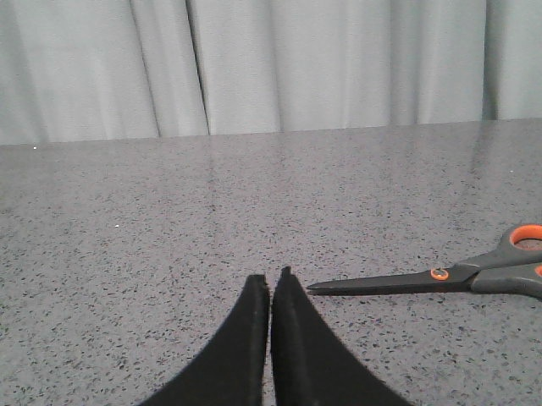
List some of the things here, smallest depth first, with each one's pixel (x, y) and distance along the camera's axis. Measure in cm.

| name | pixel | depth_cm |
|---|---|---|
| black and orange scissors | [513, 266] | 26.4 |
| white curtain | [70, 69] | 57.3 |

